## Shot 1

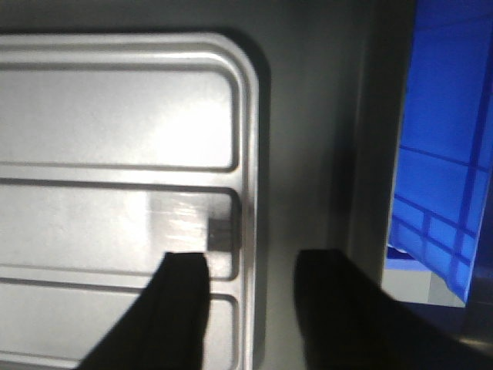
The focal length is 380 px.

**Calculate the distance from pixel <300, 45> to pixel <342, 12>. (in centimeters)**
1.7

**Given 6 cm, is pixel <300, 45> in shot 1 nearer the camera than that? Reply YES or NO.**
NO

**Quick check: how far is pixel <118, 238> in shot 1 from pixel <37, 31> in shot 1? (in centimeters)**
8.6

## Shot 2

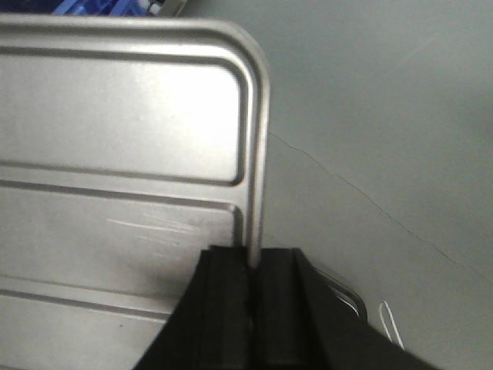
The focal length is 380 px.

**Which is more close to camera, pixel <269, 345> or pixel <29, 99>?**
pixel <269, 345>

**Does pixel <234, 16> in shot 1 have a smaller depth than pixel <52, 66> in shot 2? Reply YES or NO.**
NO

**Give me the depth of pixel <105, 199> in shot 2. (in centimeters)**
12.2

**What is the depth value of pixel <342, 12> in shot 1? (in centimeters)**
13.1

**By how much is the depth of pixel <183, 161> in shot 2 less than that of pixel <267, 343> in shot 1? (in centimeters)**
5.6

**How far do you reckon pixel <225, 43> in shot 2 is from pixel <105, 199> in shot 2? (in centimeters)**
6.2

